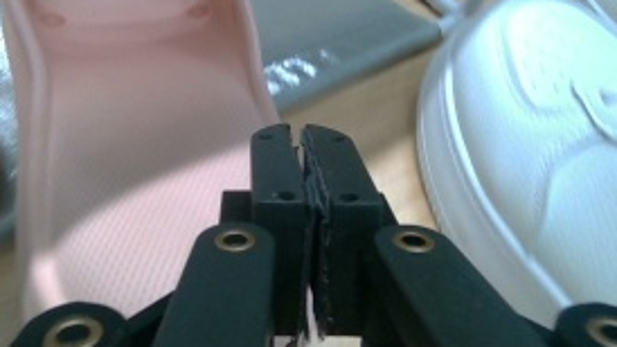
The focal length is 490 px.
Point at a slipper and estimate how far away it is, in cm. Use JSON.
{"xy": [145, 102], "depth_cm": 17.5}
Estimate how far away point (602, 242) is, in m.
0.146
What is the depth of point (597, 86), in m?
0.167
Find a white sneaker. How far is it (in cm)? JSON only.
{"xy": [582, 138], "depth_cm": 16.0}
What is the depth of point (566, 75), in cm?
17.7
